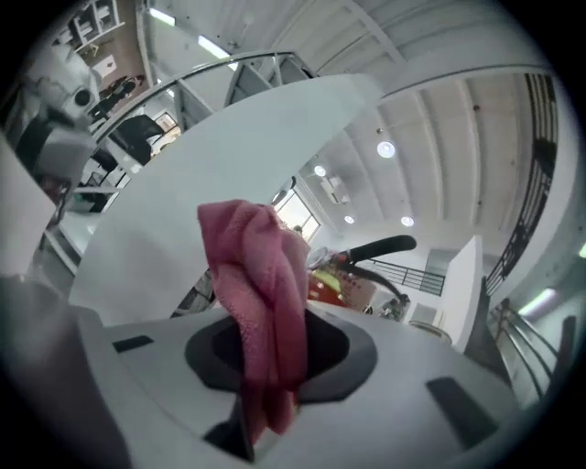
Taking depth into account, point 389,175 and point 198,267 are 6.00 m apart.
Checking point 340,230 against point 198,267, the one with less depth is point 198,267.
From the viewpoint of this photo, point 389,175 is 4.28 m away.
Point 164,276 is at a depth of 0.25 m.
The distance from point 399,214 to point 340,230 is 3.28 m.
